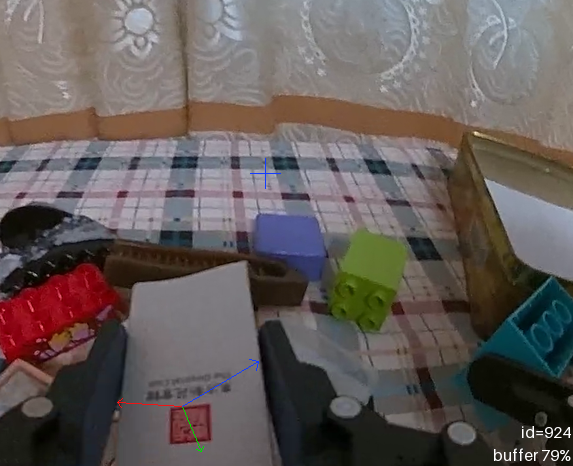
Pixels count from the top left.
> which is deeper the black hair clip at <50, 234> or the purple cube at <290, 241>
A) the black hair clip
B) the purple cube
B
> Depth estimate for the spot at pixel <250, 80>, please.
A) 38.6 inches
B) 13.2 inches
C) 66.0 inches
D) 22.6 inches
B
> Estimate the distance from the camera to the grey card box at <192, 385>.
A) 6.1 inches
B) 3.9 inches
B
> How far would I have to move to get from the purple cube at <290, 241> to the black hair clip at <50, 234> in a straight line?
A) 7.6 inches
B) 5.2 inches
B
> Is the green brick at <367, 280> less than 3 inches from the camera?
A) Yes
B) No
B
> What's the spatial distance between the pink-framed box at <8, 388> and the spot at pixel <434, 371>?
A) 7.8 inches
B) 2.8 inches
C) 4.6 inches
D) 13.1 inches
A
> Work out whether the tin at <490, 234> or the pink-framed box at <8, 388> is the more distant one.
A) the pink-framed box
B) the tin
B
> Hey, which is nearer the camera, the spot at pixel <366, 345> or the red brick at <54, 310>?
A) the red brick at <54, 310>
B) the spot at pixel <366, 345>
A
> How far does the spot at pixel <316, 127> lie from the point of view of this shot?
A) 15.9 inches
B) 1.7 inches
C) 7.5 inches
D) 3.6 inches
A
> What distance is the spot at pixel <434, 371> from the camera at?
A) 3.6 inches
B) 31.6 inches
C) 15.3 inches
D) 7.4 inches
D
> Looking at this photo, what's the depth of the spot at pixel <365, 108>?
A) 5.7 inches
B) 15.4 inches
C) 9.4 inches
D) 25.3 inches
B
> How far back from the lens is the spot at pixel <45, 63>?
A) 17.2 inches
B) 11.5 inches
B
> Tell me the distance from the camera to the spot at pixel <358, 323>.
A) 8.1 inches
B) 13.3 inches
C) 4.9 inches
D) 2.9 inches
A
